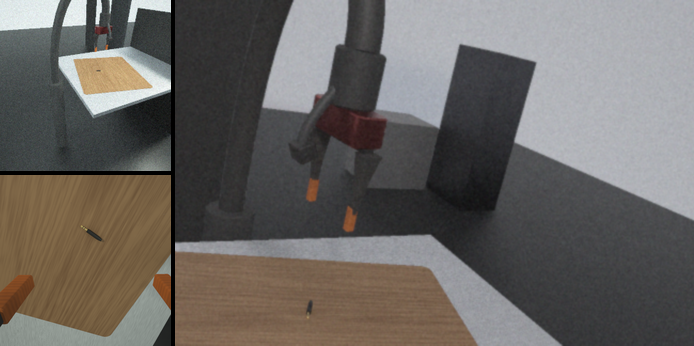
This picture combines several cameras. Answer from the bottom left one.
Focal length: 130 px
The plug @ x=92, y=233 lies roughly 149 millimeters from the fingertips.
